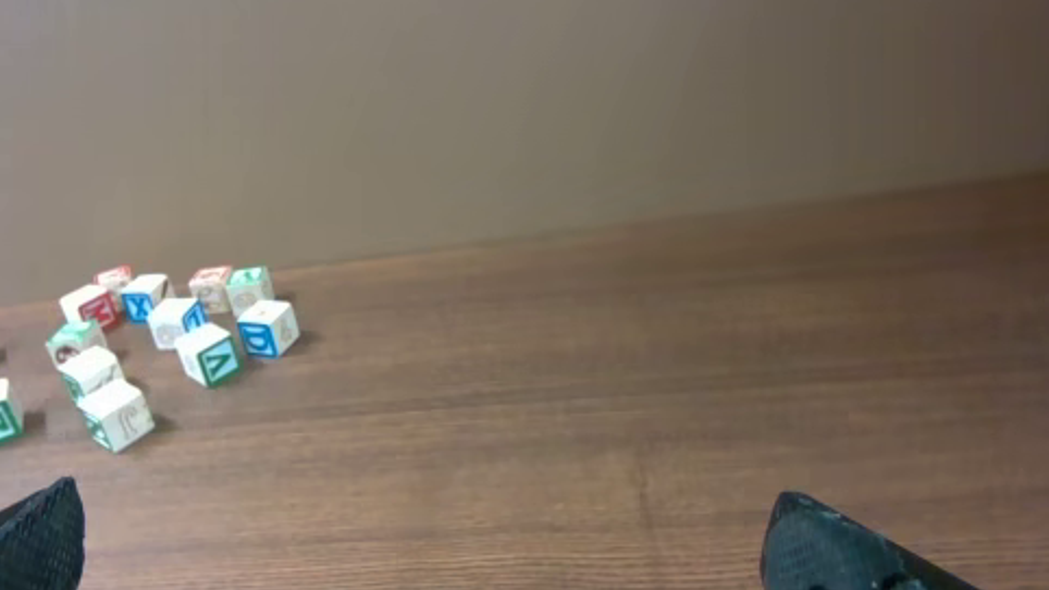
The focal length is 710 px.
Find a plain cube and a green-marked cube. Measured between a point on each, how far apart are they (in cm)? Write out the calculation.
Plain cube: pixel (114, 410), depth ≈ 43.3 cm
Green-marked cube: pixel (205, 347), depth ≈ 48.5 cm
Difference in the image plane ≈ 5.3 cm
Depth difference = 48.5 − 43.3 = 5.2 cm
Straight-line distance = √(difference in the image plane² + depth difference²) = √(5.3² + 5.2²) = 7.4 cm
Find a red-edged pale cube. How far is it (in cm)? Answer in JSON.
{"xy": [85, 303], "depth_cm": 58.6}
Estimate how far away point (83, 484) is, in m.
0.42
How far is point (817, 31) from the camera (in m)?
0.55
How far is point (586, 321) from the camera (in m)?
0.49
